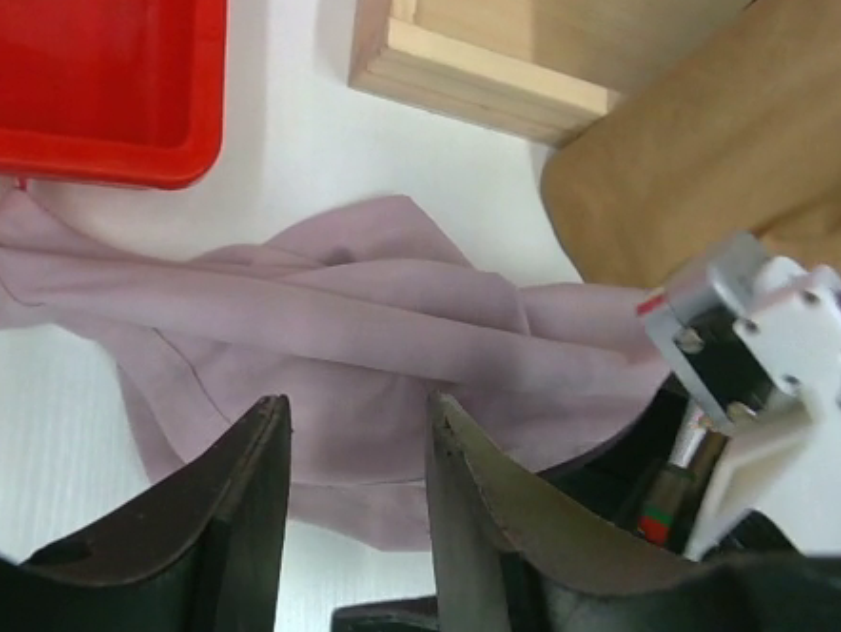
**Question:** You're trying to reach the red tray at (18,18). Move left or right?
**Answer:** I'd say left.

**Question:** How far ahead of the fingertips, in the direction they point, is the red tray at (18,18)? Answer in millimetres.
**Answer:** About 243 mm along the axis.

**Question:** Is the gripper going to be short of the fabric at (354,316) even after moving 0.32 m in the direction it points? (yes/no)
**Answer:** no

